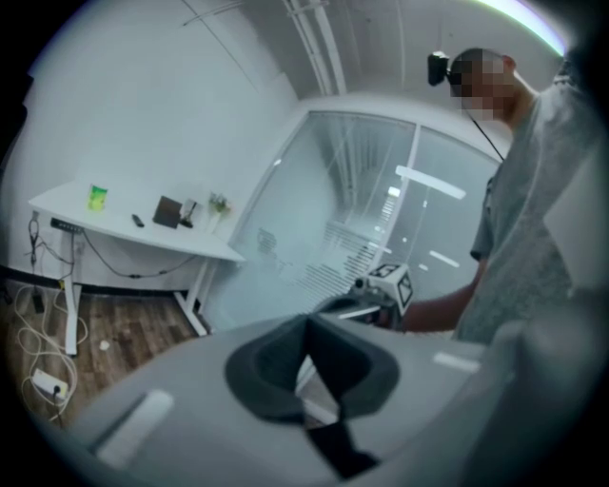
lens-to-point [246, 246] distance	45 inches
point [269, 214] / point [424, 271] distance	45 inches
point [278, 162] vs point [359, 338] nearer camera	Point [359, 338]
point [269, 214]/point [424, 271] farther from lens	Point [269, 214]
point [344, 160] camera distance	40 inches
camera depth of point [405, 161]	33 inches
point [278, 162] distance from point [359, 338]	58 inches
